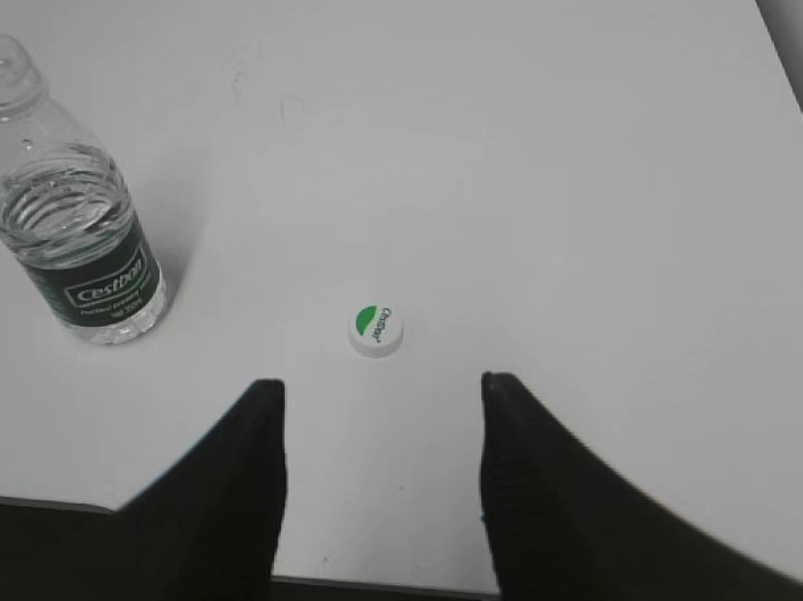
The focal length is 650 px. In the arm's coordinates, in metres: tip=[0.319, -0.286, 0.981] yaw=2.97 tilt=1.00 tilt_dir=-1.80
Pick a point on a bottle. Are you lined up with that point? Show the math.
Bottle: at (59, 207)
Spot straight below the gripper: (341, 596)
Offset right in the image ≈ -0.130 m
Offset up in the image ≈ 0.145 m
Image right, in the arm's axes = (cos(yaw), sin(yaw)) = (cos(2.97), sin(2.97)) = (-0.985, 0.171)
Image up, in the arm's axes = (-sin(yaw), cos(yaw)) = (-0.171, -0.985)
Move = offset right · image right + offset up · image up = -0.130 · (-0.985, 0.171) + 0.145 · (-0.171, -0.985) = (0.103, -0.165) m
New position = tip + move = (0.319, -0.286) + (0.103, -0.165) = (0.422, -0.451) m
Length of the move = √(0.103² + (-0.165)²) = 0.195 m
Lined up (within 0.02 m)? 0.195 ≥ 0.02, so no
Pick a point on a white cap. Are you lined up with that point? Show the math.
White cap: at (376, 328)
Spot straight below the gripper: (341, 596)
Offset right in the image ≈ 0.016 m
Offset up in the image ≈ 0.135 m
Image right, in the arm's axes = (cos(yaw), sin(yaw)) = (cos(2.97), sin(2.97)) = (-0.985, 0.171)
Image up, in the arm's axes = (-sin(yaw), cos(yaw)) = (-0.171, -0.985)
Move = offset right · image right + offset up · image up = 0.016 · (-0.985, 0.171) + 0.135 · (-0.171, -0.985) = (-0.039, -0.130) m
New position = tip + move = (0.319, -0.286) + (-0.039, -0.130) = (0.280, -0.416) m
Length of the move = √((-0.039)² + (-0.130)²) = 0.136 m
Lined up (within 0.02 m)? 0.136 ≥ 0.02, so no
